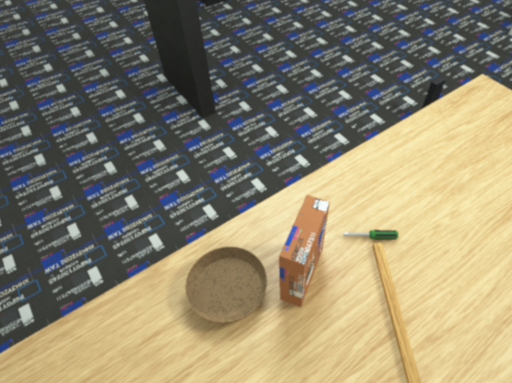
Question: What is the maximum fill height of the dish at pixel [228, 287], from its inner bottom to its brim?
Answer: 24 millimeters

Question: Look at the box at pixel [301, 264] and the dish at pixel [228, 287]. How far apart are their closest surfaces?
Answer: 24 millimeters

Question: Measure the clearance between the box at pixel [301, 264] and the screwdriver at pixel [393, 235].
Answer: 48 millimeters

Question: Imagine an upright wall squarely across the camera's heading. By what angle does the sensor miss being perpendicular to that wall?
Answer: 38 deg

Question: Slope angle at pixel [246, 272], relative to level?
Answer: 0 deg

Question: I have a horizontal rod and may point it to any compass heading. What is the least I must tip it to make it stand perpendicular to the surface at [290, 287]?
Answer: 0 deg

